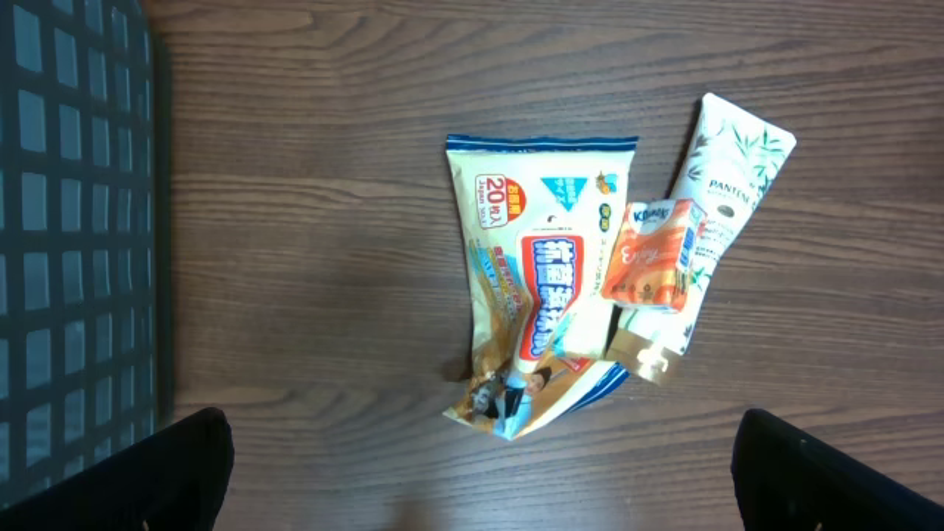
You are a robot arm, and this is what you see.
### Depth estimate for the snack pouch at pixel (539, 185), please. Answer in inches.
Roughly 12.9 in.

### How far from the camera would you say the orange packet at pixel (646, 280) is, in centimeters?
Roughly 32.9 cm.

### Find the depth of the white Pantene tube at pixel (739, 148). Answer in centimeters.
Roughly 34.2 cm.

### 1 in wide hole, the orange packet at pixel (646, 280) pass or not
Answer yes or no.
No.

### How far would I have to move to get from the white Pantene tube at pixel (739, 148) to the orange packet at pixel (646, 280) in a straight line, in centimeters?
Roughly 12.0 cm.

